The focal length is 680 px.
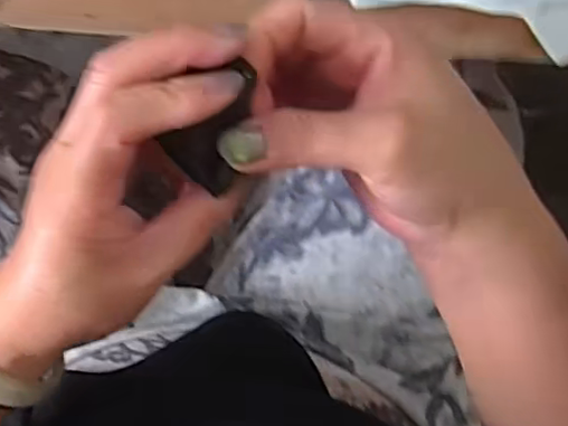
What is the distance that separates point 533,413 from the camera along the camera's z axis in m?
0.353

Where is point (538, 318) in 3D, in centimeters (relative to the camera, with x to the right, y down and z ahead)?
(10.1, 4.2, 30.5)

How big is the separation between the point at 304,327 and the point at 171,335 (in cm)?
11.0

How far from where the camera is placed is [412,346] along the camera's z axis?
503mm

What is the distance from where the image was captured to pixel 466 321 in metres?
0.333

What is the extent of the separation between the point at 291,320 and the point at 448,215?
0.257 meters

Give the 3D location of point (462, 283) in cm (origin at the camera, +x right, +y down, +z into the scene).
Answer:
(7.3, 2.9, 31.0)

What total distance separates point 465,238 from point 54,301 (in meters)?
0.165

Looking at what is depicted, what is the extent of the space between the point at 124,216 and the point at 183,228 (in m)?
0.025

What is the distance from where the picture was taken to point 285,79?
0.999 feet

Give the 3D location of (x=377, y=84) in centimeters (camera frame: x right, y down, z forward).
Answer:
(3.3, -4.8, 26.0)

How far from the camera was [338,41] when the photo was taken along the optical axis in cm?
25.9

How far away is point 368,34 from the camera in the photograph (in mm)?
257

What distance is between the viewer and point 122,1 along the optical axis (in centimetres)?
35.0

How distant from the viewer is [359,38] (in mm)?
257

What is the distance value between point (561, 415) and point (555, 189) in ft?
2.986

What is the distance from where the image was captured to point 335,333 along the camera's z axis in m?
0.502
